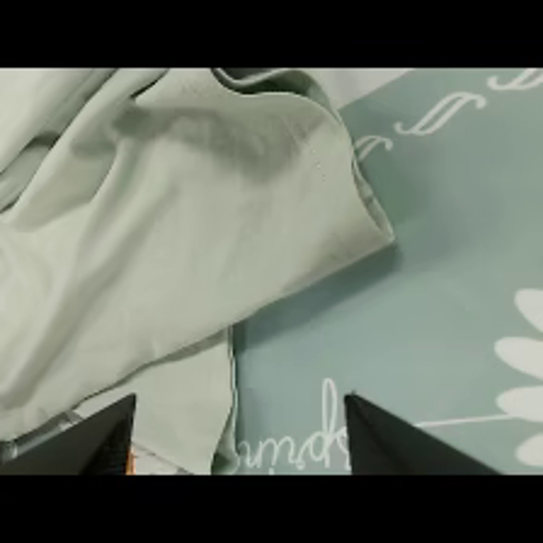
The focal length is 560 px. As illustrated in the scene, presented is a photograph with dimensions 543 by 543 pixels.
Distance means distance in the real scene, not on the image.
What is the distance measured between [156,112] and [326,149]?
4.00 inches

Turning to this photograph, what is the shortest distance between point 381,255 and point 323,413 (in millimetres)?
85

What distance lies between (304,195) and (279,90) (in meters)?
0.046

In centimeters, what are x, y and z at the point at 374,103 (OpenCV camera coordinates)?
(5.6, -8.0, 22.4)

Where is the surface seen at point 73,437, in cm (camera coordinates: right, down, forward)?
(-4.5, 3.8, 15.4)

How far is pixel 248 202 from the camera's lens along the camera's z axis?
0.271 metres

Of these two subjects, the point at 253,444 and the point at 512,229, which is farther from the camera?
the point at 253,444

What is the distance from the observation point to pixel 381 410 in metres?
0.178

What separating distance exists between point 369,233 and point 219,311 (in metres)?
0.097

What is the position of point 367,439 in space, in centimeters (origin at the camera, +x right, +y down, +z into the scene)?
(4.1, 4.3, 17.2)

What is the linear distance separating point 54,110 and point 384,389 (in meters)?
0.247

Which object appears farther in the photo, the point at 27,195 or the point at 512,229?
the point at 27,195

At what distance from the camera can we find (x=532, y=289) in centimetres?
20.2

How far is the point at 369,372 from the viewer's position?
0.251 meters

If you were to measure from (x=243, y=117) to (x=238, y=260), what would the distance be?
6.9 centimetres

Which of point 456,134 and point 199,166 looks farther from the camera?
point 199,166

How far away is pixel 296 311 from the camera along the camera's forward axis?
0.269 meters

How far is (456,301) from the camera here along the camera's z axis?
220 mm

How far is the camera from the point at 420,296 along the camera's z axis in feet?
0.752

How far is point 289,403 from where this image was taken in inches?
11.17

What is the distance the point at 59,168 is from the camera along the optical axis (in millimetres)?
338
